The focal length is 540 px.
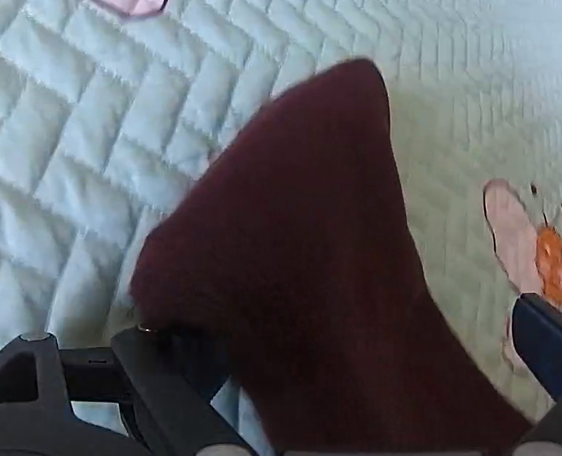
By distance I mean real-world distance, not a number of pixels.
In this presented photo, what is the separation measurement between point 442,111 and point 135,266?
160 mm

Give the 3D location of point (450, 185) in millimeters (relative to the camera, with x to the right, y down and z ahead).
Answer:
(69, -17, 214)

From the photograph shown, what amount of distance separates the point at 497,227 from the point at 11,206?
206 mm

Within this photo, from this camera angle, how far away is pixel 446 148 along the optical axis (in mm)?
221

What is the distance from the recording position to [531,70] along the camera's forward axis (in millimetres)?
328

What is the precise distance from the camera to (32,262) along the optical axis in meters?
0.10

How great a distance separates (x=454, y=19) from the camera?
0.856 feet

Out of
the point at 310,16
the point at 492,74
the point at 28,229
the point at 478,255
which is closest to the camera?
the point at 28,229

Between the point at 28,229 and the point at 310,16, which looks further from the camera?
the point at 310,16

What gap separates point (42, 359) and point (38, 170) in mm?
44

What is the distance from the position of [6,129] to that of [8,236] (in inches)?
0.90

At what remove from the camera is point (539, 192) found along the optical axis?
11.16 inches

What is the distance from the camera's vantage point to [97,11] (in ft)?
0.41

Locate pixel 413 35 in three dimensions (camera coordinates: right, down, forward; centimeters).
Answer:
(5.8, -8.6, 22.6)

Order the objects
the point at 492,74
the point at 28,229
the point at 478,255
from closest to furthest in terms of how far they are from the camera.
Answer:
the point at 28,229, the point at 478,255, the point at 492,74

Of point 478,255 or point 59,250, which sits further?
point 478,255

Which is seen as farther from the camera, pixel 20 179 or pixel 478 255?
pixel 478 255

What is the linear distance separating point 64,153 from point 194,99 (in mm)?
41

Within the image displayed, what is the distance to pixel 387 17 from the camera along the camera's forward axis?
8.44 inches

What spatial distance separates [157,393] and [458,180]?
0.582 feet

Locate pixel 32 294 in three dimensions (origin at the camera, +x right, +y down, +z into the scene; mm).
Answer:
(-51, 14, 101)

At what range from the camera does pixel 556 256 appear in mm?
282

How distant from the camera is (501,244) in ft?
0.77
